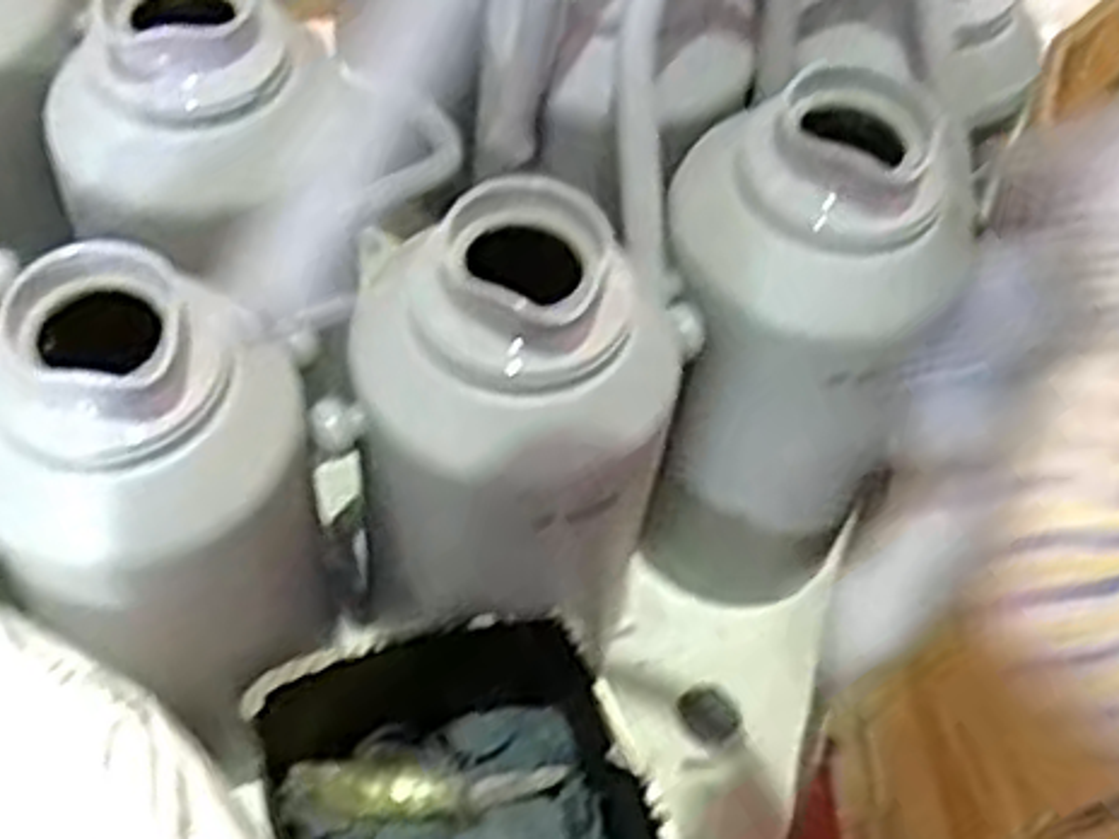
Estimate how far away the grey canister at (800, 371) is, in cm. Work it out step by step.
Edges: (817, 65), (779, 600)
Real span ≈ 29.0 cm
Span in the image = √((817 − 779)² + (600 − 65)²) = 536 px
Focal length ≈ 1350 px
Distance = focal length × real span / span in the image = 1350 × 29.0 / 536 = 73.0 cm
